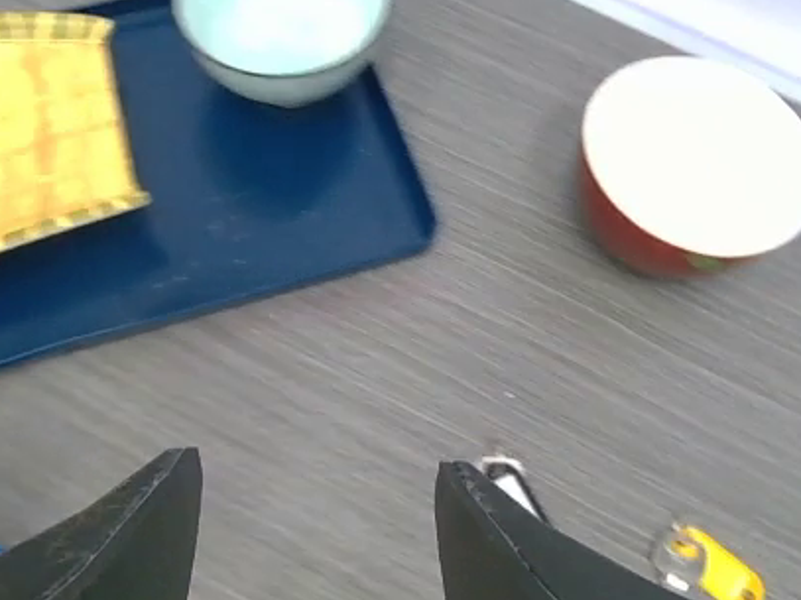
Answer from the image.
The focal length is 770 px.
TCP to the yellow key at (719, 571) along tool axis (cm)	8.1
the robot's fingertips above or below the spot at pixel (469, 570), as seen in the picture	above
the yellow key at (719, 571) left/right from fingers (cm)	right: 18.5
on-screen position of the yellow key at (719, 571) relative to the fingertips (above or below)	below
